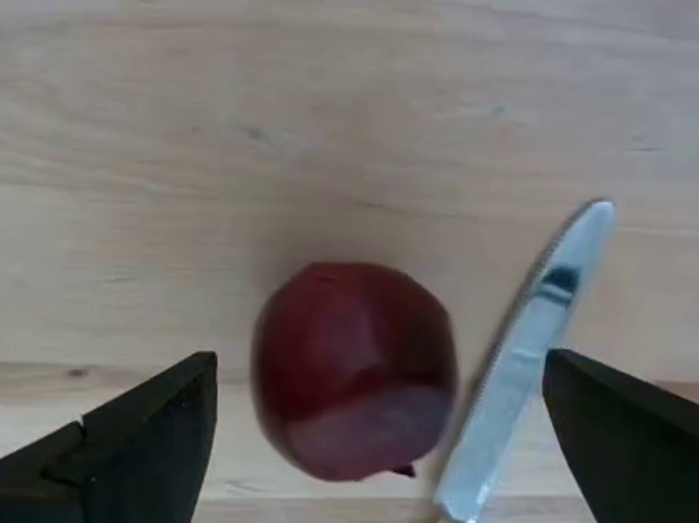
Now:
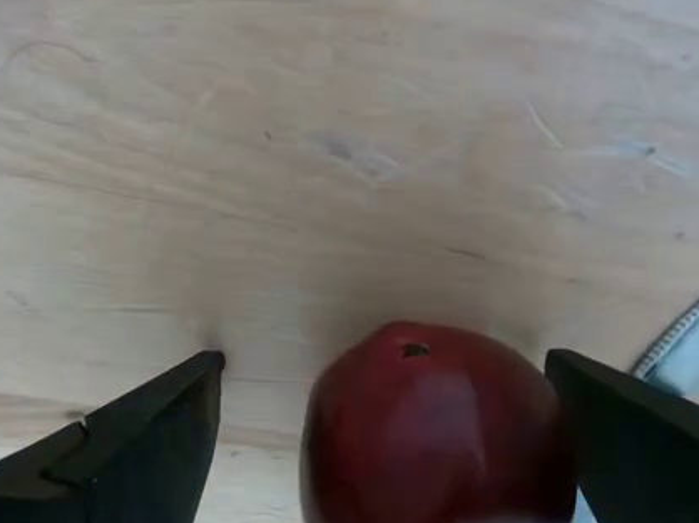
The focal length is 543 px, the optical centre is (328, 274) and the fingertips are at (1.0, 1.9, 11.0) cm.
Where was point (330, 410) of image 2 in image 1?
[269, 338]
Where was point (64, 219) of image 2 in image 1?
[45, 213]
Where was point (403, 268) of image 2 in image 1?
[319, 220]
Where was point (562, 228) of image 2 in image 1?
[442, 175]
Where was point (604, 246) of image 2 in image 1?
[479, 187]
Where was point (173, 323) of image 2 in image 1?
[144, 288]
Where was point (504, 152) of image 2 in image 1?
[384, 121]
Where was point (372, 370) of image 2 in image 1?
[297, 302]
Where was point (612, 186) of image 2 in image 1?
[475, 139]
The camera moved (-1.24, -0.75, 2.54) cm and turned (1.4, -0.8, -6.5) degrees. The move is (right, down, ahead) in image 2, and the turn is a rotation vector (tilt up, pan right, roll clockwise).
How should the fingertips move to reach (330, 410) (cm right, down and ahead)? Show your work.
Same point in image 1: (269, 338)
Lens distortion: small
Without the rotation = (269, 338) rotated by (-1.4, 0.8, 6.5) degrees = (269, 345)
Parallax in y = 345 - 410 = -65 px
Pixels from centre = 345 - 274 = 71 px
Depth = (focal length * move down - pixels from centre * move ahead) / parallax = (543 * (-0.75) - 71 * 2.54) / (-65) = (-407.25 - 180.34) / (-65) = -587.59 / (-65) = 9.0 cm
Right of the camera = (x - centre x) * depth / focal length = (330 - 328) * 9.0 / 543 = 0.0 cm
Down from the camera = (y - centre y) * depth / focal length = (410 - 274) * 9.0 / 543 = 2.3 cm
Offset = (right, down, depth) - fingertips = (0.0, 2.3, 9.0) - (1.0, 1.9, 11.0) = (-1.0, 0.4, -2.0) cm
Between the fingers? yes
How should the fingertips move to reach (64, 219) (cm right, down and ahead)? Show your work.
Same point in image 1: (45, 213)
Lens distortion: small
Without the rotation = (45, 213) rotated by (-1.4, 0.8, 6.5) degrees = (63, 196)
Parallax in y = 196 - 219 = -23 px
Pixels from centre = 196 - 274 = -78 px
Depth = (focal length * move down - pixels from centre * move ahead) / parallax = (543 * (-0.75) - (-78) * 2.54) / (-23) = (-407.25 - (-198.12)) / (-23) = -209.13 / (-23) = 9.1 cm
Right of the camera = (x - centre x) * depth / focal length = (64 - 328) * 9.1 / 543 = -4.4 cm
Down from the camera = (y - centre y) * depth / focal length = (219 - 274) * 9.1 / 543 = -0.9 cm
Offset = (right, down, depth) - fingertips = (-4.4, -0.9, 9.1) - (1.0, 1.9, 11.0) = (-5.4, -2.8, -1.9) cm
Between the fingers? no
